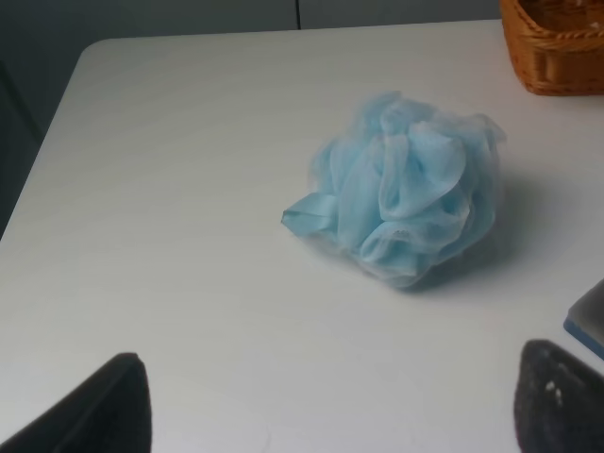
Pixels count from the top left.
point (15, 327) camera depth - 43.5 centimetres
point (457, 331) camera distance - 41.6 centimetres
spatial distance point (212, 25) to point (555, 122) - 42.5 centimetres
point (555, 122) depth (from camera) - 55.0 centimetres
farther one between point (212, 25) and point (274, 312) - point (212, 25)
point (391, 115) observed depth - 41.5 centimetres
